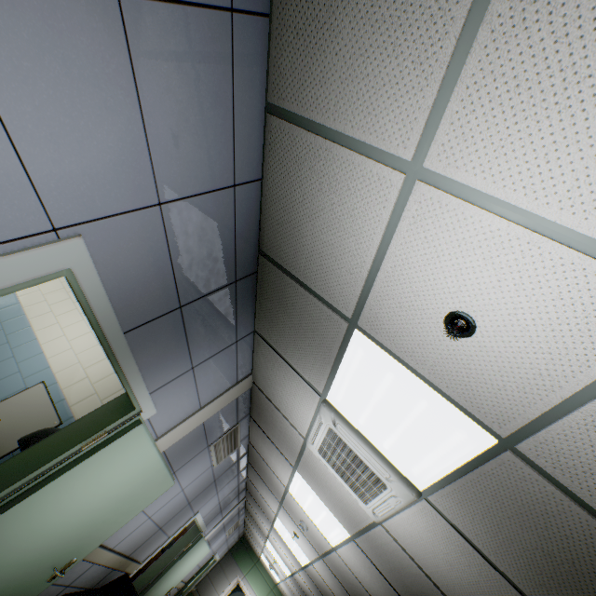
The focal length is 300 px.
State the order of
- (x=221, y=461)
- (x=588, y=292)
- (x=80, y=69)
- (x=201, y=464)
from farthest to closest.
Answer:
(x=221, y=461) > (x=201, y=464) > (x=80, y=69) > (x=588, y=292)

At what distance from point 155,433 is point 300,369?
1601 mm

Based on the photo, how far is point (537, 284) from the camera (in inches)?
44.0

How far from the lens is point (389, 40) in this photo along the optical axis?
1130 millimetres

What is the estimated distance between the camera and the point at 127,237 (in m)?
1.61

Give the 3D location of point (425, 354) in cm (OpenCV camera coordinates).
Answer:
(70, 31, 163)

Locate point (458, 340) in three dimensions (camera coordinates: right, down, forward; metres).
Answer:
(0.78, 0.21, 1.45)

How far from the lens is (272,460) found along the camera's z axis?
15.2 ft

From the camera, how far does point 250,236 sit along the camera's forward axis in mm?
2275

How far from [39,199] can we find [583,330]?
86.0 inches

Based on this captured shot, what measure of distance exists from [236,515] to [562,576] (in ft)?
29.3

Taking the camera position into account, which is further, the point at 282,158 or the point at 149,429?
the point at 149,429

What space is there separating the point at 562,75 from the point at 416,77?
17.7 inches

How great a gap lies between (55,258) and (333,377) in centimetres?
194

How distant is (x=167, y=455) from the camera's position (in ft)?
11.1

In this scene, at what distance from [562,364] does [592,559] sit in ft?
3.57

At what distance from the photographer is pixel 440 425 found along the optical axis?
69.6 inches

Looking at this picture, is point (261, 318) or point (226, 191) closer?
point (226, 191)

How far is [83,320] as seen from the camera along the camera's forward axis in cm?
384

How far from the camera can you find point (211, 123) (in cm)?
157

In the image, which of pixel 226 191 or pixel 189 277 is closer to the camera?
pixel 226 191

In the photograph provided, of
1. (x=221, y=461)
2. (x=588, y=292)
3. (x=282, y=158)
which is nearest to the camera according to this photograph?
(x=588, y=292)

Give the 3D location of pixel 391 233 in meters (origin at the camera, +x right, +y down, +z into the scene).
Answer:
(0.47, -0.32, 1.48)
